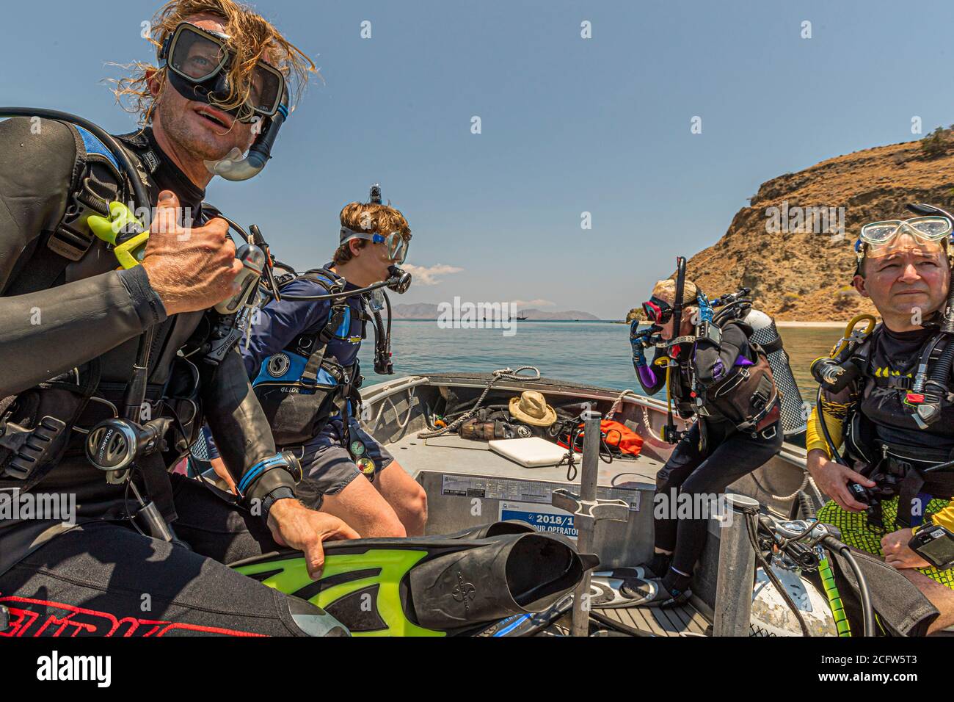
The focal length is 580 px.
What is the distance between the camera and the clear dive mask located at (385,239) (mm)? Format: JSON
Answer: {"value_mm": 1442}
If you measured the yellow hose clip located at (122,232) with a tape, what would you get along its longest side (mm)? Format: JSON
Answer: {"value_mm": 77}
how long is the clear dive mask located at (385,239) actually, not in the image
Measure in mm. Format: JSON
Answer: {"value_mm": 171}
